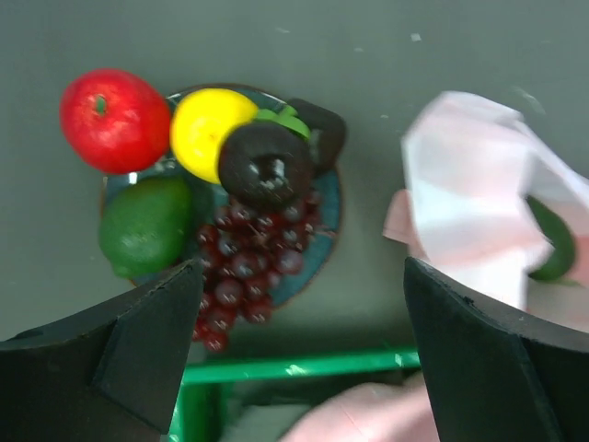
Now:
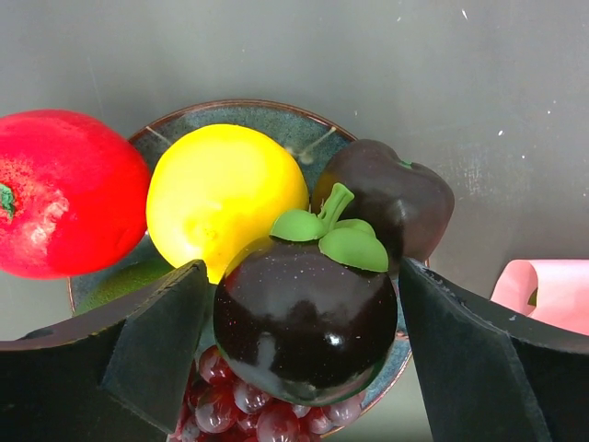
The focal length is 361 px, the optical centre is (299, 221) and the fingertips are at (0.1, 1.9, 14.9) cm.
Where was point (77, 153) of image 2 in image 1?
[140, 91]
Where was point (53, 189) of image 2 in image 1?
[128, 103]
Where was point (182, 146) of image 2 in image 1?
[194, 95]
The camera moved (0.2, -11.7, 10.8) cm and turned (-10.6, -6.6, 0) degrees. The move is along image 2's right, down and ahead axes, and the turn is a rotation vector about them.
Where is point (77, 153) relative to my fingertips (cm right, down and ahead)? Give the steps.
Same point in image 1: (140, 91)
Lens distortion: small
With the camera's turn undone = (140, 91) rotated by (10.6, 6.6, 0) degrees = (176, 17)
Shift in y = 17 - 153 = -136 px
Pixels from centre = 17 - 221 = -204 px
Depth = (focal length * move down - pixels from centre * move ahead) / shift = (361 * (-11.7) - (-204) * 10.8) / (-136) = (-4223.7 - (-2203.2)) / (-136) = -2020.5 / (-136) = 14.9 cm
Right of the camera: about -9.3 cm
Down from the camera: about -2.9 cm
Offset = (right, down, depth) - fingertips = (-9.3, -2.9, 14.9) - (0.1, 1.9, 14.9) = (-9.4, -4.8, 0.0) cm
If I closed now, would that point be between the fingertips? no
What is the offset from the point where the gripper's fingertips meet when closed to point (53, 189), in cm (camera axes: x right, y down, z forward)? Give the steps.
Same point in image 1: (128, 103)
Lens distortion: small
With the camera's turn undone = (128, 103) rotated by (10.6, 6.6, 0) degrees = (165, 31)
Shift in y = 31 - 189 = -158 px
Pixels from centre = 31 - 221 = -190 px
Depth = (focal length * move down - pixels from centre * move ahead) / shift = (361 * (-11.7) - (-190) * 10.8) / (-158) = (-4223.7 - (-2052)) / (-158) = -2171.7 / (-158) = 13.7 cm
Right of the camera: about -9.5 cm
Down from the camera: about -1.2 cm
Offset = (right, down, depth) - fingertips = (-9.5, -1.2, 13.7) - (0.1, 1.9, 14.9) = (-9.6, -3.1, -1.2) cm
If I closed now, would that point be between the fingertips? no
